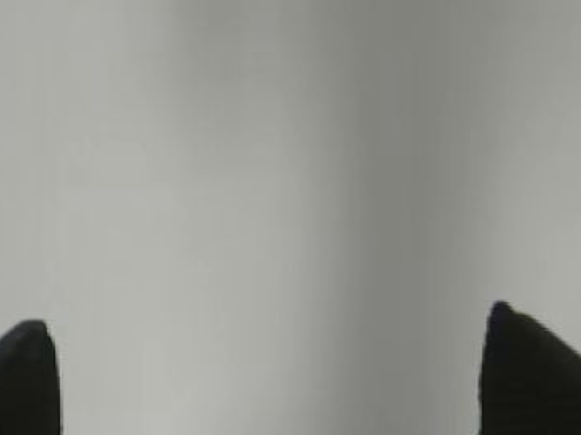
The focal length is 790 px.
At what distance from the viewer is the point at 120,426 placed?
0.855 ft

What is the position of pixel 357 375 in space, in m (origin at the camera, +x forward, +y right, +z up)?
(0.258, 0.022, -0.051)

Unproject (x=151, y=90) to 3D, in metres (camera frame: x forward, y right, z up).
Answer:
(0.245, -0.043, 0.039)

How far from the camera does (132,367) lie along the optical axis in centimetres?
25.8

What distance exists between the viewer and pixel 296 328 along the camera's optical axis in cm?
25.6

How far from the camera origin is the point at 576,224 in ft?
0.826

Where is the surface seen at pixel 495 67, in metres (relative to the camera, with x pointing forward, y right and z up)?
(0.245, 0.063, 0.046)

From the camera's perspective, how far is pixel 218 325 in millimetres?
256

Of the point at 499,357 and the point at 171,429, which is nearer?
the point at 499,357

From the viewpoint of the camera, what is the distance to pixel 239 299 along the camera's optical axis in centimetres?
25.5

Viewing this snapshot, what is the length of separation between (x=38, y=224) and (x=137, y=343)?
49 mm

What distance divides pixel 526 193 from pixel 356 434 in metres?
0.094

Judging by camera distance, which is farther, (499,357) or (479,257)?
(479,257)

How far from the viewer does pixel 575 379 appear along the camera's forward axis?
9.7 centimetres

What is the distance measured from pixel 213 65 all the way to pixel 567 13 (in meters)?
0.108

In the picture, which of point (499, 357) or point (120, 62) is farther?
point (120, 62)

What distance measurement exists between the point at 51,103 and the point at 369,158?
0.328ft

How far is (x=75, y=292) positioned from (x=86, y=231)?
0.067ft

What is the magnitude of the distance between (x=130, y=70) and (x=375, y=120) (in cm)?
7.7

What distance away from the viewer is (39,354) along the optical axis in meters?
0.108

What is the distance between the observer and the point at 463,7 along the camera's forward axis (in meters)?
0.242
